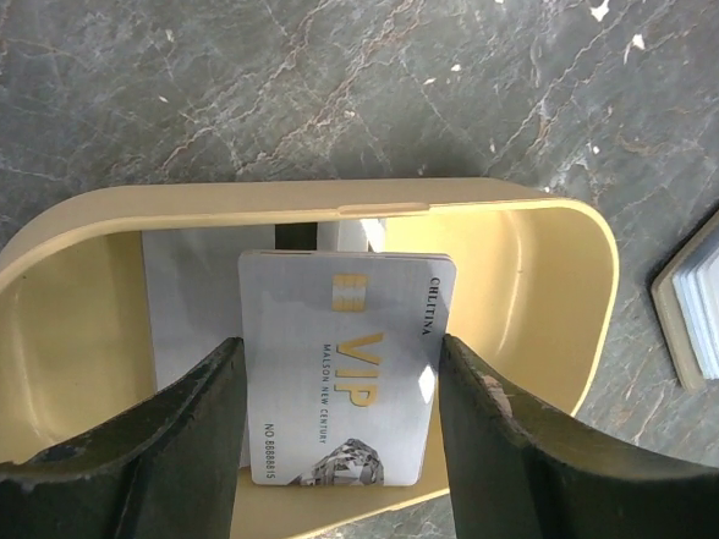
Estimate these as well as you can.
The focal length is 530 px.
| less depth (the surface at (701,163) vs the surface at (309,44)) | the surface at (309,44) |
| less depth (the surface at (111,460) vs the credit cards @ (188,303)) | the surface at (111,460) |
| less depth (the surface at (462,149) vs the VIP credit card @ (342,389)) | the VIP credit card @ (342,389) |
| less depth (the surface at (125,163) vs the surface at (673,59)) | the surface at (125,163) |
